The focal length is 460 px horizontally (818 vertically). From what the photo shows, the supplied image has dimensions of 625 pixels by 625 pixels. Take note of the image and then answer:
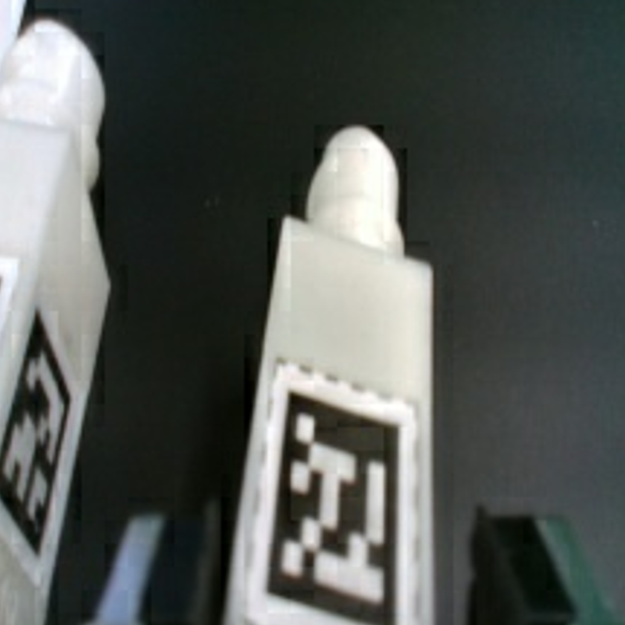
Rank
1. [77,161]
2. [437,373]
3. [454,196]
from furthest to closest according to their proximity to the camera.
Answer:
[454,196] > [437,373] > [77,161]

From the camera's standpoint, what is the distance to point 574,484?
0.109 metres

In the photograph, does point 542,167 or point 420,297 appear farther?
point 542,167

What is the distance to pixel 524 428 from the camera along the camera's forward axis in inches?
4.45

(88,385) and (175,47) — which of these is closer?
(88,385)

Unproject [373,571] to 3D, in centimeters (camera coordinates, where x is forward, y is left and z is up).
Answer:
(6.7, -0.9, -2.1)

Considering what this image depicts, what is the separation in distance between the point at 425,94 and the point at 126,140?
94mm

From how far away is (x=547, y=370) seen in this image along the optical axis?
0.120m

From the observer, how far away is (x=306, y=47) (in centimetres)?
15.3

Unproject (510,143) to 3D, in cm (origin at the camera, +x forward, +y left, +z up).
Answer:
(14.7, -6.4, 3.1)

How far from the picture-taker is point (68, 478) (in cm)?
9.2

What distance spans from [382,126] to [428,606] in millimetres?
97

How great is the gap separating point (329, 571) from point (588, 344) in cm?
9.3

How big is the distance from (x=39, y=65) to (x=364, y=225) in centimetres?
7.5

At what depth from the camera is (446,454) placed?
0.109 metres

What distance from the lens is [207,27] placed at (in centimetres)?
15.2

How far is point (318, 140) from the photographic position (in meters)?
0.139

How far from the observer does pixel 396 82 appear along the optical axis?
15.2 centimetres

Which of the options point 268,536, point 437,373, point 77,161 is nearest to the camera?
point 268,536

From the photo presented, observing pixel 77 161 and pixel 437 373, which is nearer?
pixel 77 161

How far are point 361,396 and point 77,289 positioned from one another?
59 millimetres

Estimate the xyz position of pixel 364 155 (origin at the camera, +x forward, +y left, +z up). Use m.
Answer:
(0.102, -0.012, 0.020)

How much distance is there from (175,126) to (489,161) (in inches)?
3.79
